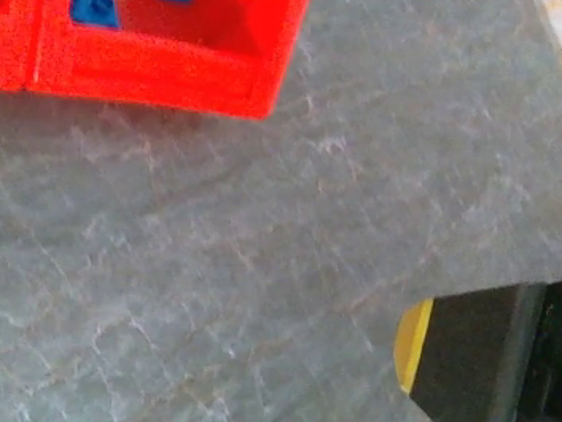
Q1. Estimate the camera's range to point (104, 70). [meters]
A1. 0.256 m

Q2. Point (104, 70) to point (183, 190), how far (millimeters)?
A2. 72 mm

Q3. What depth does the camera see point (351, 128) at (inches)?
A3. 15.8 in

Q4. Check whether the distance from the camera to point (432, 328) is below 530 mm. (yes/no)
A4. yes

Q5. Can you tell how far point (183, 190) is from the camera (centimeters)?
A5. 30.5 cm

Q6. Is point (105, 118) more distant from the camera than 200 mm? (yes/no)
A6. yes

